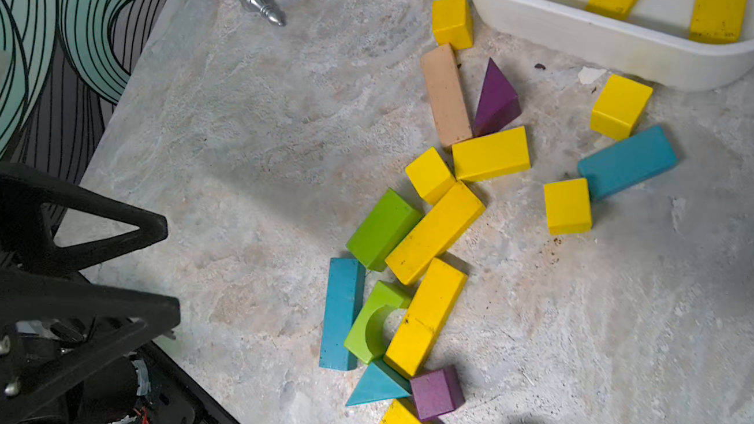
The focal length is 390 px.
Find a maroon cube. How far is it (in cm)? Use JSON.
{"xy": [436, 390], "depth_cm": 28.5}
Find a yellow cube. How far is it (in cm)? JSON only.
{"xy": [621, 101], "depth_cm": 27.7}
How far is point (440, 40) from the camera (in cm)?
35.0
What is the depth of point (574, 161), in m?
0.309
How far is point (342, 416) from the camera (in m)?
0.334
